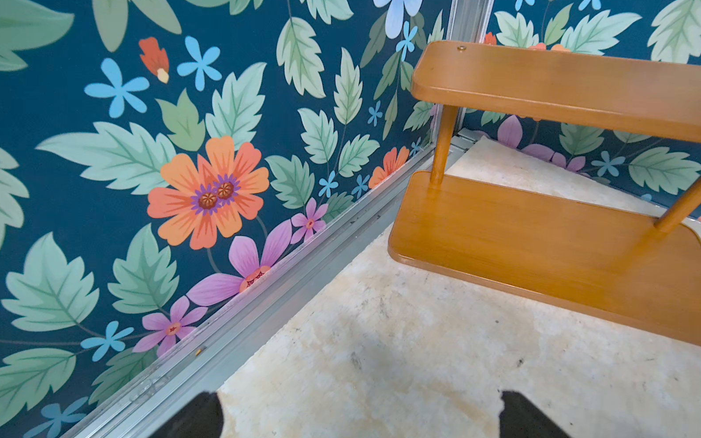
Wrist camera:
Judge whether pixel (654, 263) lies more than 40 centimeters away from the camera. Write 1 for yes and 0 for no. 0
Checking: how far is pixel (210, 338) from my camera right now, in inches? 11.8
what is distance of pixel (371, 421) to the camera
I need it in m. 0.201
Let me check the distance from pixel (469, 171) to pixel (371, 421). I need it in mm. 311
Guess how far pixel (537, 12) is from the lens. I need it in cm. 35.4
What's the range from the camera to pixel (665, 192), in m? 0.337
